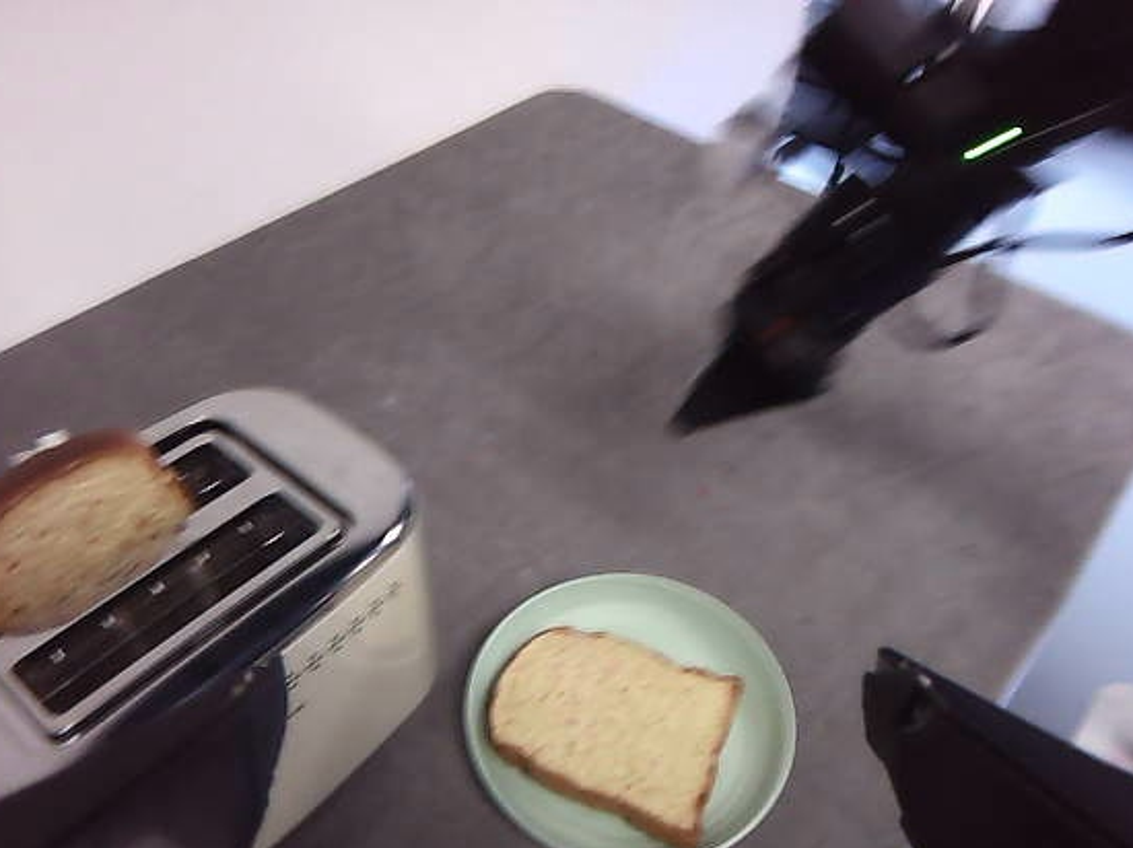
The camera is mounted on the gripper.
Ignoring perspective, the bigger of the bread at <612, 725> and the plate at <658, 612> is the plate.
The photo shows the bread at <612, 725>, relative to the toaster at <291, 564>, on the right.
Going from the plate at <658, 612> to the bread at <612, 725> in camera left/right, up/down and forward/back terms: 3.3 centimetres to the left, 5.8 centimetres down and 7.5 centimetres back.
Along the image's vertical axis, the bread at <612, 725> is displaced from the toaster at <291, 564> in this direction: down.
